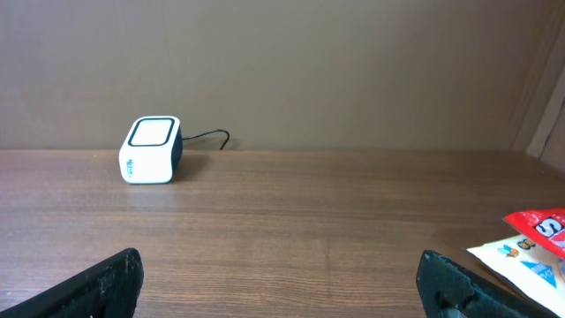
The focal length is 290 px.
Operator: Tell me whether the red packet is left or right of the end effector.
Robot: right
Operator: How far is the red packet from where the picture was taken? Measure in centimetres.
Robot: 28.2
